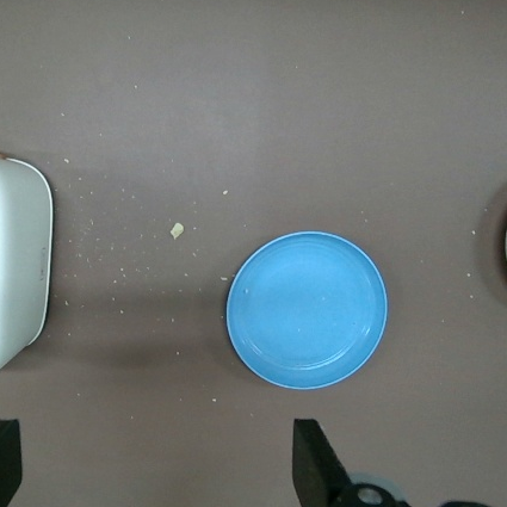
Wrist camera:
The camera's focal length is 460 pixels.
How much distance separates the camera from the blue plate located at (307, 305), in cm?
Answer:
Roughly 58.2 centimetres.
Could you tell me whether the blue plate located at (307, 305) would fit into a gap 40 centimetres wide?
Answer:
Yes.
